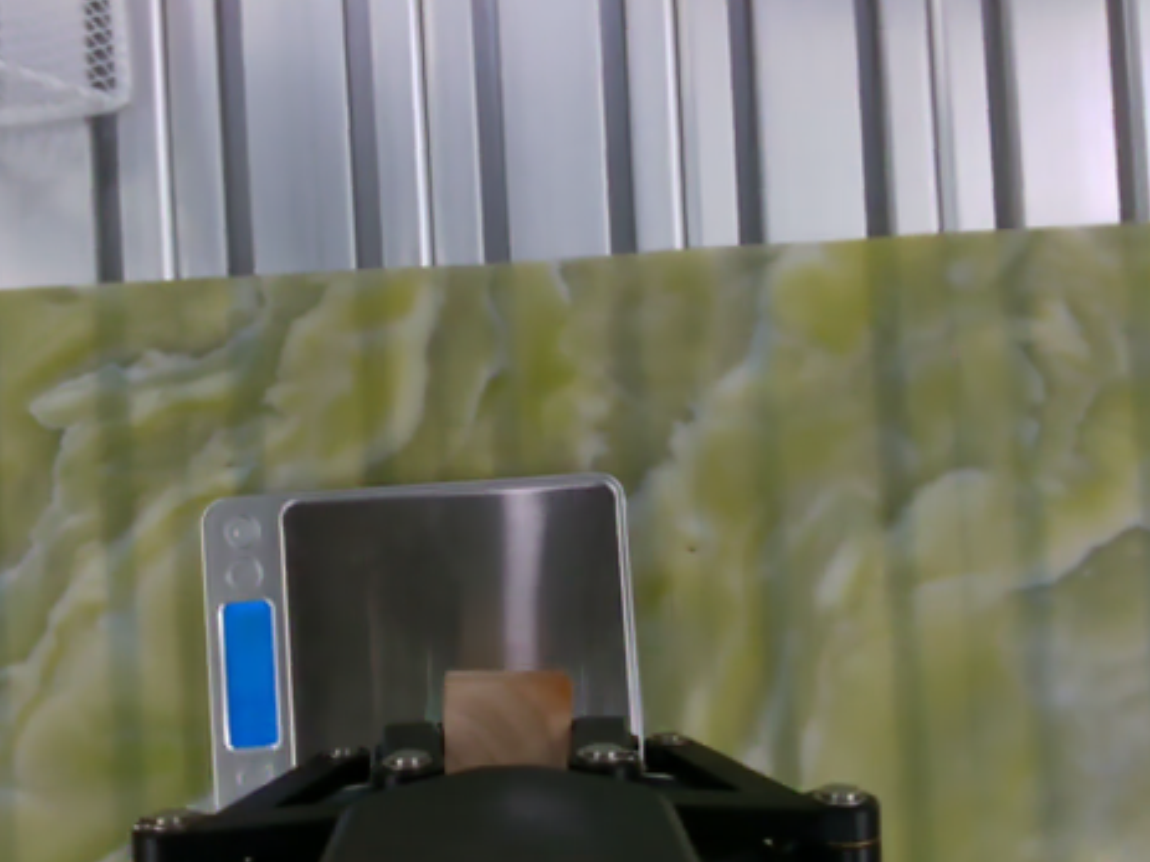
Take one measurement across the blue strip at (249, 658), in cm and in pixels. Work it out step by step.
Real size ≈ 4.2 cm
Edges: (247, 602), (253, 746)
Apparent size = √((253 − 247)² + (746 − 602)²) = 144 px
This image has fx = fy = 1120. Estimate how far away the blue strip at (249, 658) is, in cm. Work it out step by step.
Distance from the camera = focal length × real size ÷ apparent size = 1120 × 4.2 ÷ 144 = 32.7 cm
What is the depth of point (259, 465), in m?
0.347
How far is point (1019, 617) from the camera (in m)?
0.349
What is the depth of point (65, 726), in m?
0.344
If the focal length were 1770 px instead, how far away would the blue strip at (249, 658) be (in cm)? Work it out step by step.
Distance from the camera = focal length × real size ÷ apparent size = 1770 × 4.2 ÷ 144 = 51.6 cm
